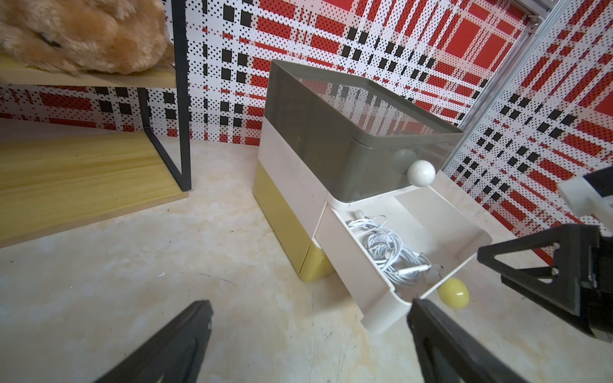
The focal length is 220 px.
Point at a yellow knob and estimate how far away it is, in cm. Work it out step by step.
Location: (454, 294)
Opposite edges: (444, 303), (465, 285)
Apparent size = sqrt((465 - 444)**2 + (303 - 285)**2) = 28 px
Actual size ~ 2.7 cm
Distance from the camera = focal length * actual size / apparent size = 220 * 2.7 / 28 = 21.2 cm
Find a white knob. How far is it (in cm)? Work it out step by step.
Location: (420, 173)
Opposite edges: (411, 164), (430, 183)
Apparent size = sqrt((430 - 411)**2 + (183 - 164)**2) = 27 px
Actual size ~ 2.8 cm
Distance from the camera = focal length * actual size / apparent size = 220 * 2.8 / 27 = 22.8 cm
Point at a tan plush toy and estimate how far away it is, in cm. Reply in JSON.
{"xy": [56, 35], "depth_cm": 16.3}
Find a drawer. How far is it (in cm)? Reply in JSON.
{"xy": [433, 228], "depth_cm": 33.4}
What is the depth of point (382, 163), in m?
0.208
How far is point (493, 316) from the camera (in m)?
0.352
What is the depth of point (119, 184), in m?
0.321
